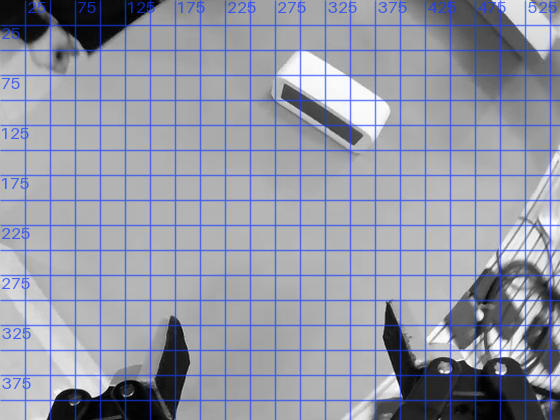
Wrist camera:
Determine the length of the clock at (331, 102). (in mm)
132 mm
